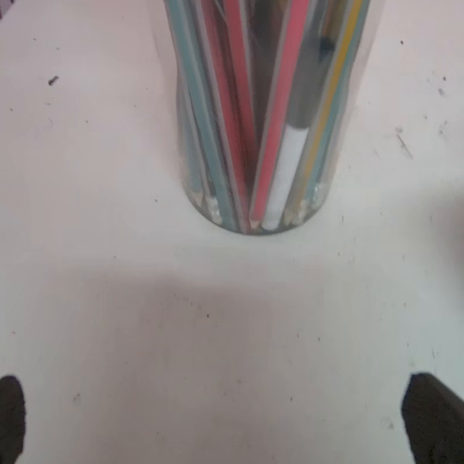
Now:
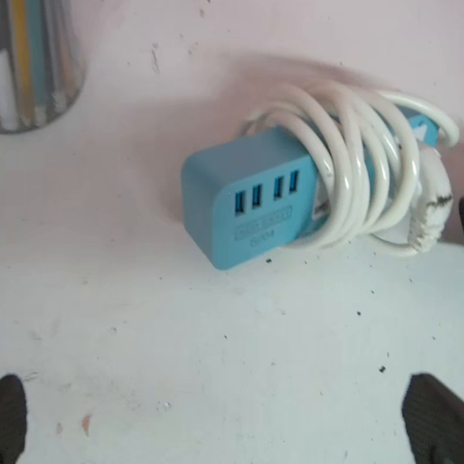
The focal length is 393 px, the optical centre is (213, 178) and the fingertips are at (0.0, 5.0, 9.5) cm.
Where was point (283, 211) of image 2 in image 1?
out of view
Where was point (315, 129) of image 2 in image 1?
out of view
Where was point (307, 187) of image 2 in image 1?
out of view
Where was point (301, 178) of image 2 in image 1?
out of view
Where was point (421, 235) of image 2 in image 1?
out of view
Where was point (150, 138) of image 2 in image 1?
[427, 232]
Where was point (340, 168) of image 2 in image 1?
out of view
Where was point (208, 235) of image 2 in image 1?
out of view
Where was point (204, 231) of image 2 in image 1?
out of view
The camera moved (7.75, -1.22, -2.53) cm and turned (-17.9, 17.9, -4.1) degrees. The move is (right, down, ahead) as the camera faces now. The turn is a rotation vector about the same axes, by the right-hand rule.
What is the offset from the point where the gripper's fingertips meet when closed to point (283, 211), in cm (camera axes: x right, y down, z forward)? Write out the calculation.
Same point in image 1: out of view, so can't triangulate
Depth by eye ≈ 19.5 cm
Right of the camera ≈ 3.4 cm
Down from the camera ≈ 1.5 cm
From the fingertips = (right, down, depth) - fingertips = (3.4, 1.5, 19.5) - (0.0, 5.0, 9.5) = (3.4, -3.5, 10.0) cm
Is that point where the fingertips would close? no
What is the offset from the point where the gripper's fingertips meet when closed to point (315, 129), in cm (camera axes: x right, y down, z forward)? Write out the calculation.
Same point in image 1: out of view, so can't triangulate
Depth by eye ≈ 18.9 cm
Right of the camera ≈ 4.9 cm
Down from the camera ≈ -2.2 cm
From the fingertips = (right, down, depth) - fingertips = (4.9, -2.2, 18.9) - (0.0, 5.0, 9.5) = (4.9, -7.2, 9.4) cm
Is that point where the fingertips would close? no
